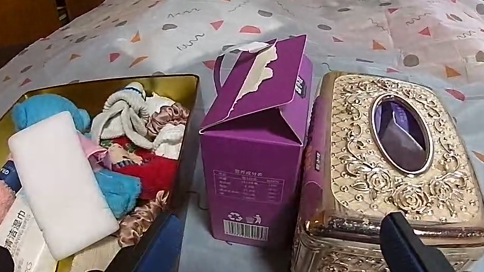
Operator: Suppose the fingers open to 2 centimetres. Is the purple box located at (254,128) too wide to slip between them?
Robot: yes
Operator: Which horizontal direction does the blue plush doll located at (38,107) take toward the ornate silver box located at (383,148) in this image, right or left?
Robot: right
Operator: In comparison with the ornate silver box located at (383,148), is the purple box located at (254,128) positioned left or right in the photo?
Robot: left
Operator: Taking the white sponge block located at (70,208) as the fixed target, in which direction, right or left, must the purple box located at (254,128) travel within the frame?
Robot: left
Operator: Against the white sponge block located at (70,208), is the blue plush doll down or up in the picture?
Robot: up
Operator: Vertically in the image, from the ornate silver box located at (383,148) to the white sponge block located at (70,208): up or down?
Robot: down
